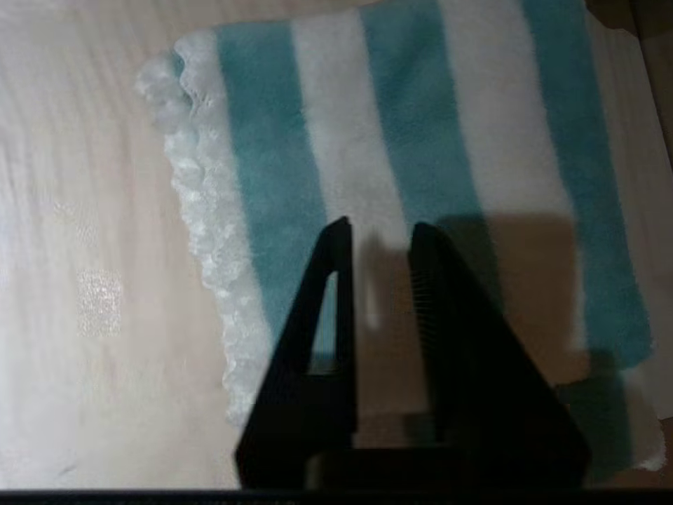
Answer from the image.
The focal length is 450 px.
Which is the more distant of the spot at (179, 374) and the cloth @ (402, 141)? I'd go with the spot at (179, 374).
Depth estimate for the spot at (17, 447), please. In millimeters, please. Around 206 millimeters.
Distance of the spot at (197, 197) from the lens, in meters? It's 0.187 meters away.
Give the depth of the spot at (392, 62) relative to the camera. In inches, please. 6.7 inches.
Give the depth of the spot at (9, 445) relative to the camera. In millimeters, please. About 206 millimeters.
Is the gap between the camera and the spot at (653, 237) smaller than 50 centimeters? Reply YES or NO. YES
